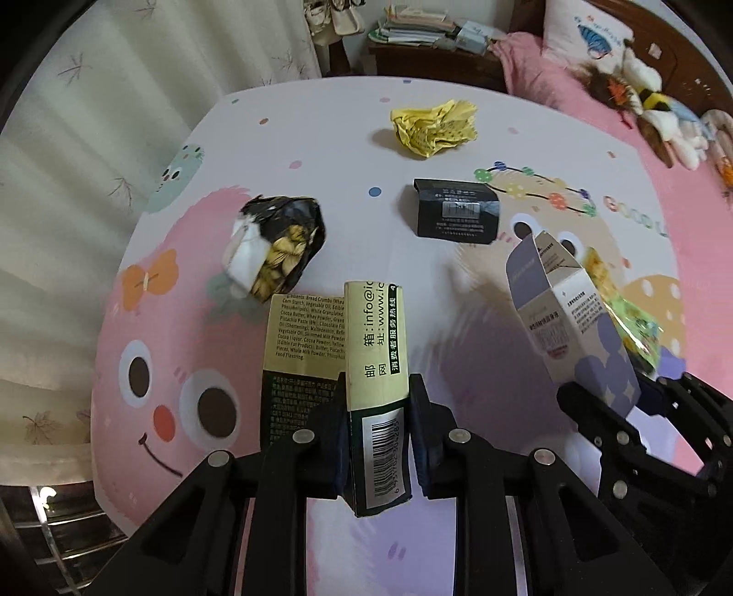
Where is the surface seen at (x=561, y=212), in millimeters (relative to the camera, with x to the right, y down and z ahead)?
(166, -89, 204)

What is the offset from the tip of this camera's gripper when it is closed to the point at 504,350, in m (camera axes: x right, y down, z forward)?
(0.087, -0.008, 0.047)

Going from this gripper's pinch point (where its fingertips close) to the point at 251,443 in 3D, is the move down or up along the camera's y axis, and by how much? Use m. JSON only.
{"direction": "down", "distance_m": 0.060}

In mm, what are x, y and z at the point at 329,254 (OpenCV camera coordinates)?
(-36, -43, 208)

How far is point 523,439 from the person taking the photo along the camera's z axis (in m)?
0.160

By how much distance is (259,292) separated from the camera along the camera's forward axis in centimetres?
17.4

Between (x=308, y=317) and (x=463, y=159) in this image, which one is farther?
(x=463, y=159)

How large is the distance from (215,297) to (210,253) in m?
0.047

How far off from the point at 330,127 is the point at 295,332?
0.785ft

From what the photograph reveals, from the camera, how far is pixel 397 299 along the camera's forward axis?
0.332 feet

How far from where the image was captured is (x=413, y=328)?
7.37 inches

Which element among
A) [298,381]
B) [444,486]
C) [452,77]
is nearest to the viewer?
[444,486]

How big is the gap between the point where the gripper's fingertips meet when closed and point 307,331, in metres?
0.041

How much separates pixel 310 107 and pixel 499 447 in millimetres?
389

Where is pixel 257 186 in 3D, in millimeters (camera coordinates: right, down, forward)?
(-115, -120, 237)

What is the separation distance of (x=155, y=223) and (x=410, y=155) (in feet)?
0.966

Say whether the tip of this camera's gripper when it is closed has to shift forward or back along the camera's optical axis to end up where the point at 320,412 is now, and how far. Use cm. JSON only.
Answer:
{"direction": "back", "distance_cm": 4.1}

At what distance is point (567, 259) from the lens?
0.122 meters

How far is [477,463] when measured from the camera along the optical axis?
0.209 ft

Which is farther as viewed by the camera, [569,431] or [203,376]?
[203,376]

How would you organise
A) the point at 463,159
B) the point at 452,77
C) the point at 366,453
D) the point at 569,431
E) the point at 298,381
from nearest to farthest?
the point at 366,453 → the point at 298,381 → the point at 569,431 → the point at 463,159 → the point at 452,77

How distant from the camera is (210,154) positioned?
265 mm

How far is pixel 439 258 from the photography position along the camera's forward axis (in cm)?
20.0

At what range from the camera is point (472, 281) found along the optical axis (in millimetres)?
193

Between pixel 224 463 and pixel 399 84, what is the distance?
0.396 metres

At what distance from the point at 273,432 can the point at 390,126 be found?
285 mm

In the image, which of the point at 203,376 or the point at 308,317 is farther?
the point at 203,376
